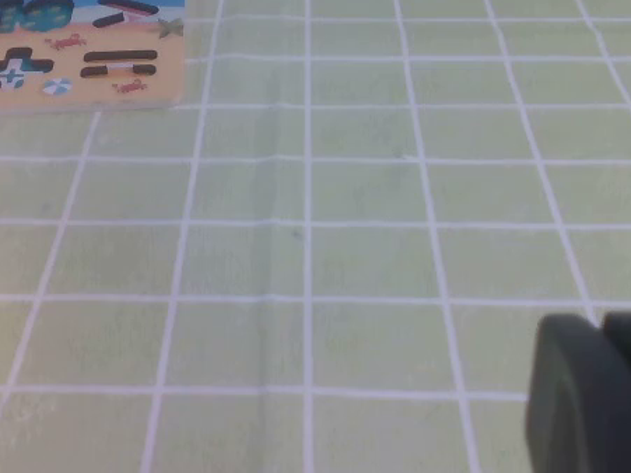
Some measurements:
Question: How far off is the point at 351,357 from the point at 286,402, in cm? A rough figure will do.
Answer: Straight line: 3 centimetres.

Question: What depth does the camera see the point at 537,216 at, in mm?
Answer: 329 millimetres.

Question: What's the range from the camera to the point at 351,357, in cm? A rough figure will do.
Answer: Around 28 centimetres.

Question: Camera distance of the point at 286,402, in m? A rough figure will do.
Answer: I'd say 0.26 metres.

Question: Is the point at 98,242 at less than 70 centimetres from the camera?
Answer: yes

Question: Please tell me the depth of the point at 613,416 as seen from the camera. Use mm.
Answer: I'd say 87 millimetres.

